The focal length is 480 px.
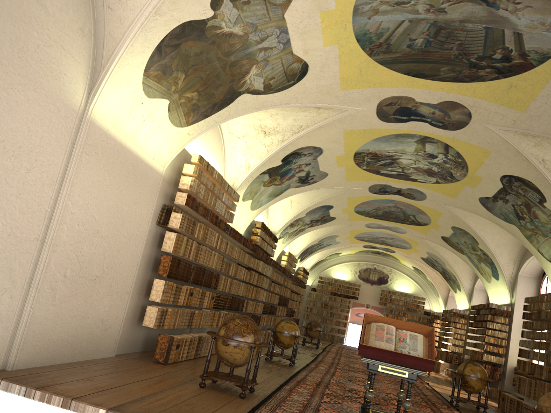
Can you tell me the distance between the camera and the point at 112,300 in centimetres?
953

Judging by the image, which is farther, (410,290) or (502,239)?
(410,290)

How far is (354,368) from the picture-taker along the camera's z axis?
18846mm

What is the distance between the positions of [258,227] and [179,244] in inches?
318

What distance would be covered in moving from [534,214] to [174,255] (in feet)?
36.6

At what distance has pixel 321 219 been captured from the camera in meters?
25.2

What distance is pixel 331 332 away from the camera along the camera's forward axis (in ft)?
126

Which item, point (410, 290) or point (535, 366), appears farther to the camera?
point (410, 290)

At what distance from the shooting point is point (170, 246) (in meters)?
10.8

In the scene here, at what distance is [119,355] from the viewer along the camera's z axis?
10.3 meters

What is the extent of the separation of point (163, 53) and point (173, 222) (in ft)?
13.2

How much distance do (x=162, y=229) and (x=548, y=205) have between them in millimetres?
10937

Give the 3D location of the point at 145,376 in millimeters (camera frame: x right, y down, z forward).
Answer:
(-2377, 2931, 8727)

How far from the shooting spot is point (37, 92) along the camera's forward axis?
667cm

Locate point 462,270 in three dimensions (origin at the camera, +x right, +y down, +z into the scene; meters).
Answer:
(10.96, 3.21, 27.98)

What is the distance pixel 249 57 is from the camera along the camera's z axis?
9619 millimetres

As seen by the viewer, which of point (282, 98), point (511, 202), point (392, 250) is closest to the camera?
point (282, 98)

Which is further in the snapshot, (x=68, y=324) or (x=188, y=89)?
(x=188, y=89)

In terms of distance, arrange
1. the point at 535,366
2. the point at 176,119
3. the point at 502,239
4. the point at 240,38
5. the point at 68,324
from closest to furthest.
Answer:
1. the point at 68,324
2. the point at 240,38
3. the point at 176,119
4. the point at 535,366
5. the point at 502,239

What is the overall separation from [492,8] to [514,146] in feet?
17.2

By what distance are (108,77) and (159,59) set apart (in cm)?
102

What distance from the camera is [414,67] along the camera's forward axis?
1058 cm

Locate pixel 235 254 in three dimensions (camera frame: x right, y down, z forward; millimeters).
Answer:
(-1306, 1275, 15754)
